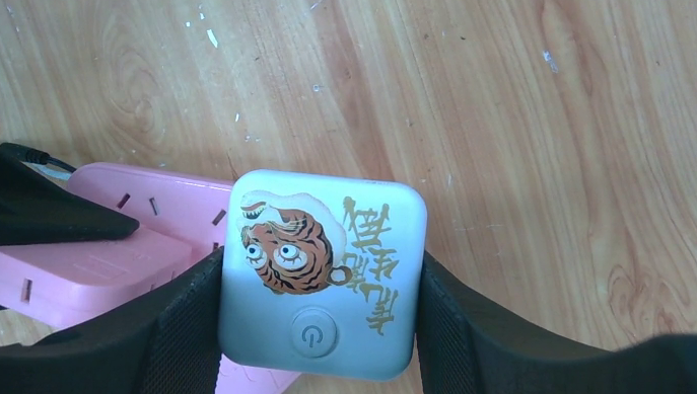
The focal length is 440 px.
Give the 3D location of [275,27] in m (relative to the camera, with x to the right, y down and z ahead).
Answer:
(-0.033, -0.077, 0.199)

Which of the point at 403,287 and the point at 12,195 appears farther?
the point at 12,195

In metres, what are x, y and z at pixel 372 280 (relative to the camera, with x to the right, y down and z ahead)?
(0.007, 0.023, 0.118)

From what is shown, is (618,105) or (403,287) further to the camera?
(618,105)

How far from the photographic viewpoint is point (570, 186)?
198 millimetres

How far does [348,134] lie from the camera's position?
0.203 meters

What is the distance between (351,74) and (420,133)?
0.041 meters

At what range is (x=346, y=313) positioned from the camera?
0.118 m

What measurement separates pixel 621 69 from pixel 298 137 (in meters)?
0.144

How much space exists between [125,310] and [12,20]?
20.2 centimetres

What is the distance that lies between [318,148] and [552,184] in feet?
0.355

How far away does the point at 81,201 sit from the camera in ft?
0.525

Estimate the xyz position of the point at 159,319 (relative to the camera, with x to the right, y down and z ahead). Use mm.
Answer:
(-37, 24, 85)

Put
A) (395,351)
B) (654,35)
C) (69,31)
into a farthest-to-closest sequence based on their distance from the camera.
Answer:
(69,31)
(654,35)
(395,351)

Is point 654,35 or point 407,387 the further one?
point 407,387

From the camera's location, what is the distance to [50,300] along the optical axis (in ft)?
0.403

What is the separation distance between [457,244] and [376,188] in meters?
0.100

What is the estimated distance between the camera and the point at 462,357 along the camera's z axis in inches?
3.38

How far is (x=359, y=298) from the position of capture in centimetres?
11.8

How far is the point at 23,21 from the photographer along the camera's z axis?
0.688ft

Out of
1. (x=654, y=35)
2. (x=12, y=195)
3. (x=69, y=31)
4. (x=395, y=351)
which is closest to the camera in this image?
(x=395, y=351)

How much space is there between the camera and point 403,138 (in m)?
0.201
